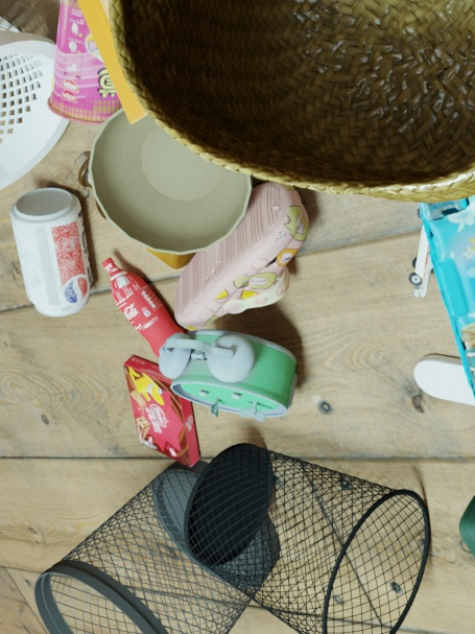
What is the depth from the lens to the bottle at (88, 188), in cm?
98.2
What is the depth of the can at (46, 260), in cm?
110.4
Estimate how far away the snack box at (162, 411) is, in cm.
118.6
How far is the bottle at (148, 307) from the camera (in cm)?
108.7
